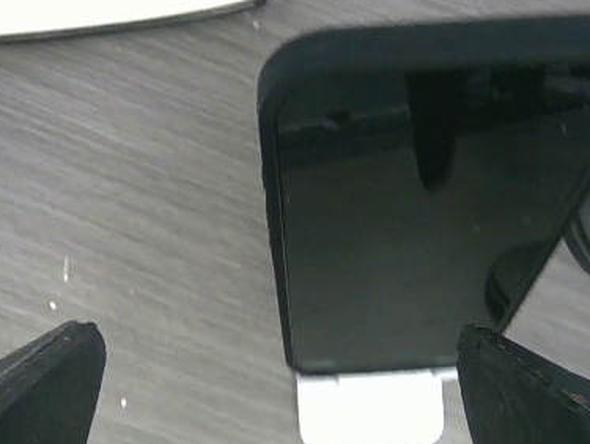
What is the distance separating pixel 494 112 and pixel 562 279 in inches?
7.72

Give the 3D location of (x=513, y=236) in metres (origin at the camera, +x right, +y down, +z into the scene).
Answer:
(0.056, 0.004, 0.158)

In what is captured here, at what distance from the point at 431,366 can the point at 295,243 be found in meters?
0.10

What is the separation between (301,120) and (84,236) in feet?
0.64

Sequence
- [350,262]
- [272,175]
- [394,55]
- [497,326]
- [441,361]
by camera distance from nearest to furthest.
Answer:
[394,55], [272,175], [350,262], [497,326], [441,361]

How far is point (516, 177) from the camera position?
13.7 centimetres

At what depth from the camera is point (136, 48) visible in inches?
11.55

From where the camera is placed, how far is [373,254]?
0.16 metres

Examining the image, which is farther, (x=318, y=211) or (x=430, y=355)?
(x=430, y=355)

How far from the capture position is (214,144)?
0.29 metres

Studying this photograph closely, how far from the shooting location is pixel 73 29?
0.913ft

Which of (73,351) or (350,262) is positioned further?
(350,262)

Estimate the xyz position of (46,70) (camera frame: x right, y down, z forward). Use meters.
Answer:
(-0.115, -0.070, 0.291)

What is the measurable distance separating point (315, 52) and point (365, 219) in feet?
0.16

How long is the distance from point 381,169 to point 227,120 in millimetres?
169

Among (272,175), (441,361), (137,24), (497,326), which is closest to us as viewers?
(272,175)

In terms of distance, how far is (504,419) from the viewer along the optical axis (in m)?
0.12

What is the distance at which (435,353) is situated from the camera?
0.719 feet

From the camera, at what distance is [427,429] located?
27.5 centimetres

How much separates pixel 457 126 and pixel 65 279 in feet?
0.71

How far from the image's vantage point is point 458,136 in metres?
0.13

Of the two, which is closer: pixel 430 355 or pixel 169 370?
pixel 430 355

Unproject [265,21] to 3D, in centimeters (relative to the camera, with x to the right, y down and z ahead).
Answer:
(-1.4, -9.3, 29.6)
